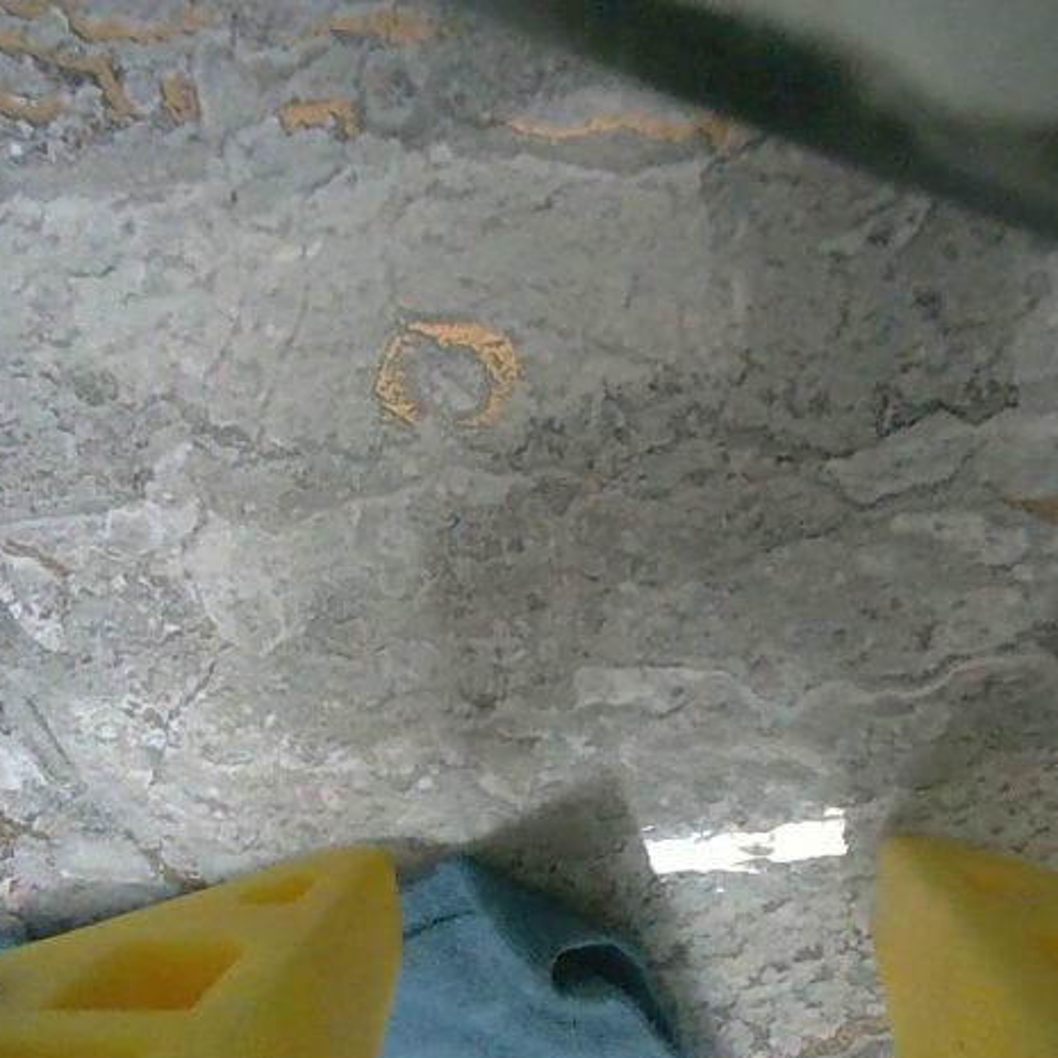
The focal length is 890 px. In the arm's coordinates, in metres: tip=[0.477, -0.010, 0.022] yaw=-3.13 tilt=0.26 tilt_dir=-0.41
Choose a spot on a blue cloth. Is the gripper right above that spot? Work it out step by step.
Blue cloth: pixel (522, 999)
Spot straight below the gripper: (646, 847)
Gap right in the picture ≈ -0.014 m
Gap up in the picture ≈ -0.022 m
Picture right, in the arm's axes = (cos(yaw), sin(yaw)) = (cos(-3.13), sin(-3.13)) = (-1.000, -0.012)
Picture up, in the arm's axes = (-sin(yaw), cos(yaw)) = (0.012, -1.000)
Move = gap right × picture right + gap up × picture up = -0.014 × (-1.000, -0.012) + (-0.022) × (0.012, -1.000) = (0.014, 0.022) m
Goal = tip + move = (0.477, -0.010) + (0.014, 0.022) = (0.491, 0.012) m
Length of the move = √(0.014² + 0.022²) = 0.026 m
Lined up (within 0.02 m)? 0.026 ≥ 0.02, so no
